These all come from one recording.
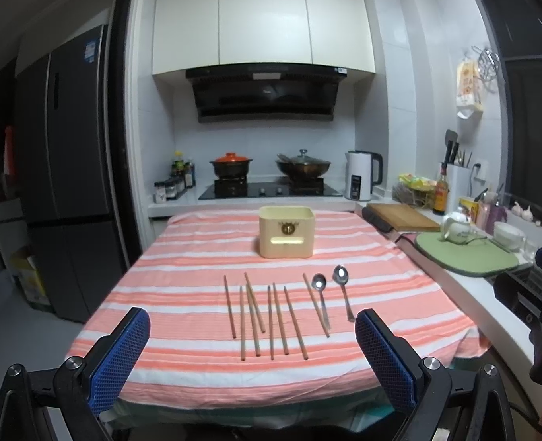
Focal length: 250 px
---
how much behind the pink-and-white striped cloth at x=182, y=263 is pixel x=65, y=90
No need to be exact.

Approximately 0.14 meters.

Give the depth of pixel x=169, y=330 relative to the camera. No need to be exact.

Approximately 0.41 meters.

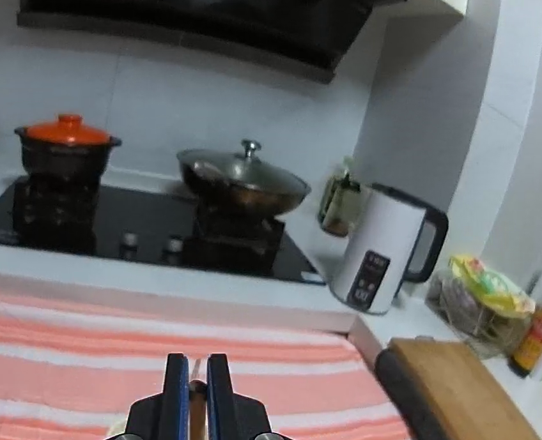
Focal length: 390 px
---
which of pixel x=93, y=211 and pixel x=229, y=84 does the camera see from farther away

Pixel x=229, y=84.

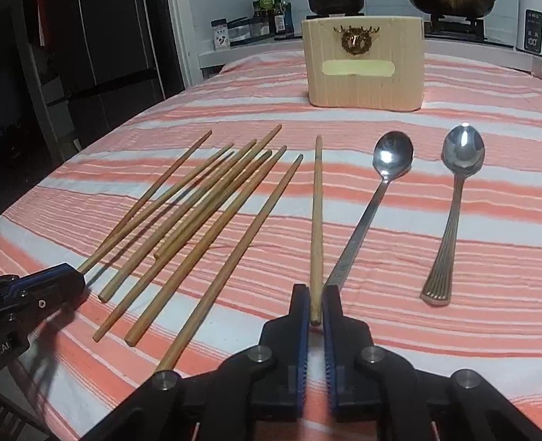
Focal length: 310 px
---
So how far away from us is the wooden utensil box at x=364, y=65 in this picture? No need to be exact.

Approximately 0.34 meters.

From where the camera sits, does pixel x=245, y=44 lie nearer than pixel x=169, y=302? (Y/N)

N.

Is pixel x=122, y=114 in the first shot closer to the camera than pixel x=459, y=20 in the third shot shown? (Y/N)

N.

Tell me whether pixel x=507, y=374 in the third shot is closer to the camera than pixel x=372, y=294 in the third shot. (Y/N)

Y.

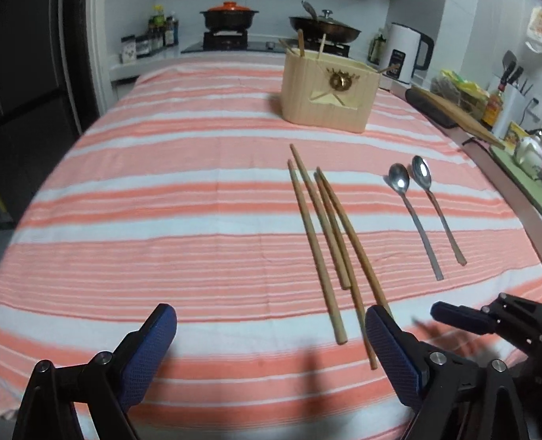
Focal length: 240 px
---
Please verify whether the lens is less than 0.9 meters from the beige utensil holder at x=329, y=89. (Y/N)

Y.

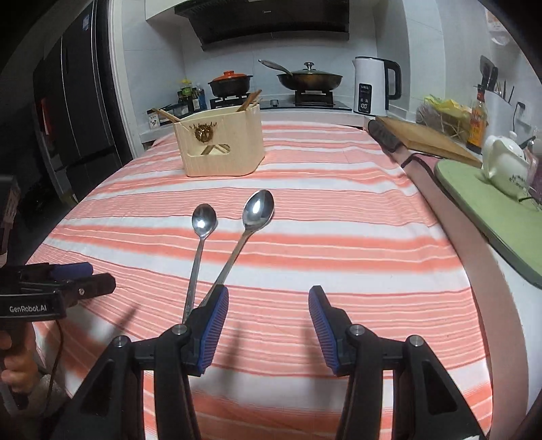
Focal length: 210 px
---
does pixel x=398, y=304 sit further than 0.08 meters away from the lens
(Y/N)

Y.

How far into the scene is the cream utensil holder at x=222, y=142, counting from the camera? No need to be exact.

Approximately 0.35 meters.

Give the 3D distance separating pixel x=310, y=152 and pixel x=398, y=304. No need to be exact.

Approximately 0.39 meters.

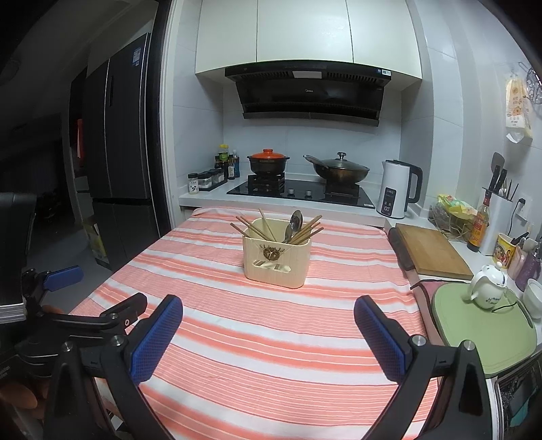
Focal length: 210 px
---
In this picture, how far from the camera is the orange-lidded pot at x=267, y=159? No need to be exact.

Approximately 1.09 meters.

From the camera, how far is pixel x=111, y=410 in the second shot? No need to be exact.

Approximately 0.42 meters.

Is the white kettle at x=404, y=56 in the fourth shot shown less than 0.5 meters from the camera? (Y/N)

N.

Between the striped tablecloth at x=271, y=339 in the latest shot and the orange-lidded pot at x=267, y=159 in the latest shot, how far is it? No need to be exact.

Approximately 0.94 meters.

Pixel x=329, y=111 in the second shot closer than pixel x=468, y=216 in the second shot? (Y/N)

N.

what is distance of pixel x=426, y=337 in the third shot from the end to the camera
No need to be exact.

Approximately 0.16 meters.

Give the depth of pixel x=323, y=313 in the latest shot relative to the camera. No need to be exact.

Approximately 0.43 meters.

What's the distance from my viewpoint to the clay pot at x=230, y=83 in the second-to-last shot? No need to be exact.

Approximately 0.83 meters.

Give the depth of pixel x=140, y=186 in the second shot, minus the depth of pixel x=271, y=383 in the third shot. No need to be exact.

1.04 meters.

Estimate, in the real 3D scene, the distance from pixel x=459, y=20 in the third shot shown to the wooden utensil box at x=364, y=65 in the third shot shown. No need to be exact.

Approximately 0.81 meters.

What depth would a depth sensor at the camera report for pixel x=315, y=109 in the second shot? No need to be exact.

Approximately 1.22 meters.

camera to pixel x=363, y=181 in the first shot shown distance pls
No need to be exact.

Approximately 1.14 meters.

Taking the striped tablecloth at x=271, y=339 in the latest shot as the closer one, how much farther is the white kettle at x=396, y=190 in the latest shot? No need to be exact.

Approximately 0.37 meters.

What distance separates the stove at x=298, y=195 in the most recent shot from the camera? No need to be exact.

Approximately 1.04 meters.

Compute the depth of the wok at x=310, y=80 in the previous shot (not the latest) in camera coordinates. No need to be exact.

Approximately 0.72 meters.

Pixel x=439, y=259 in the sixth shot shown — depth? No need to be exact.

Approximately 0.45 meters.

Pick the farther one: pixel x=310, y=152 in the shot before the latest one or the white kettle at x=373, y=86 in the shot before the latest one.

The white kettle at x=373, y=86 in the shot before the latest one.

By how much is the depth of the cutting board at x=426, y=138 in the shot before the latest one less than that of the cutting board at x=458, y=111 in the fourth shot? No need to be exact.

0.23 meters.

